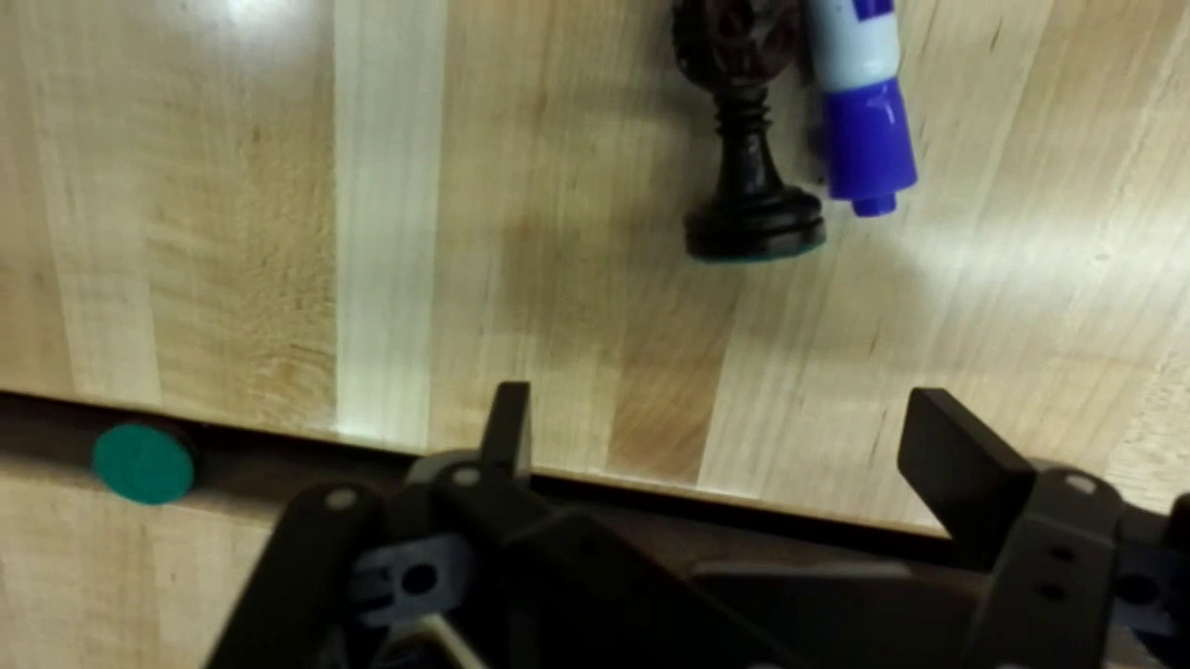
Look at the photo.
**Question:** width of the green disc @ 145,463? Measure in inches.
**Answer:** 1.2

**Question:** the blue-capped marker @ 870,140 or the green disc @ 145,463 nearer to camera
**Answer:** blue-capped marker

